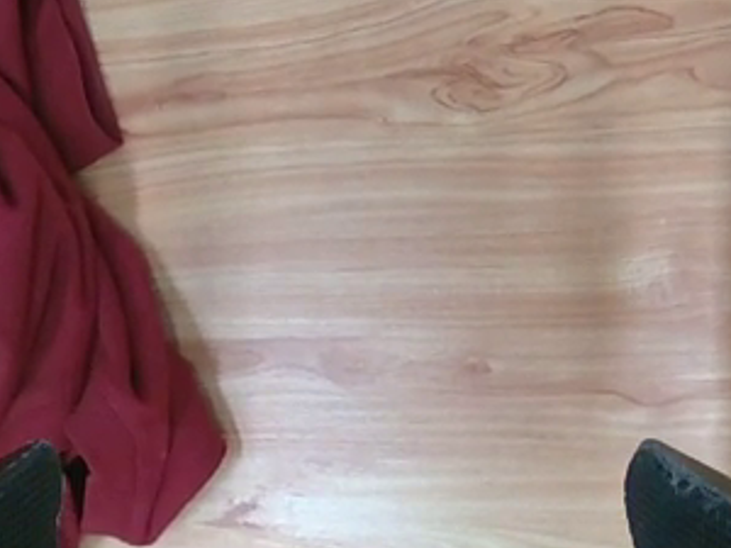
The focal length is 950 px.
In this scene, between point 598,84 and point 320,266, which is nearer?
point 598,84

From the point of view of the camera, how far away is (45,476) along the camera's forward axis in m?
0.141

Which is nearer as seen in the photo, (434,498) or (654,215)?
(654,215)

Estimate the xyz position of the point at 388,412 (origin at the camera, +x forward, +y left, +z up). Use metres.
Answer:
(0.348, -0.009, -0.052)

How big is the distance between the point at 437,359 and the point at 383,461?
0.044 m

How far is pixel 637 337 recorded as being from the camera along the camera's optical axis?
32.6 centimetres

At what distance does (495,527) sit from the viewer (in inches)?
13.38

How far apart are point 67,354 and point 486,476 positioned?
0.516 ft

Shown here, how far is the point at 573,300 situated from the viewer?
33.1 cm

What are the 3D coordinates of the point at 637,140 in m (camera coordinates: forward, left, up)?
(0.325, -0.092, 0.045)

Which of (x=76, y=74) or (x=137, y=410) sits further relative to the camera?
(x=76, y=74)

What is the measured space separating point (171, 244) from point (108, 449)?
0.082 meters

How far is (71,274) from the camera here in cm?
33.6

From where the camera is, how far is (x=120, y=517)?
35.2 cm

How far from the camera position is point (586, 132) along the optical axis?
0.329 m

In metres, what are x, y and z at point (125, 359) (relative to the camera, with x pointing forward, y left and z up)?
(0.339, 0.087, -0.031)

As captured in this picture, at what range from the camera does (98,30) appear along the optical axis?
1.214 ft

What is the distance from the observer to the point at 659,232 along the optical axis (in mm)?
324

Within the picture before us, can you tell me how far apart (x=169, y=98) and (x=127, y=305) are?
0.081 metres

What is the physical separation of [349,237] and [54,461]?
21.1cm

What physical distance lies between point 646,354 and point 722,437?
3.8cm
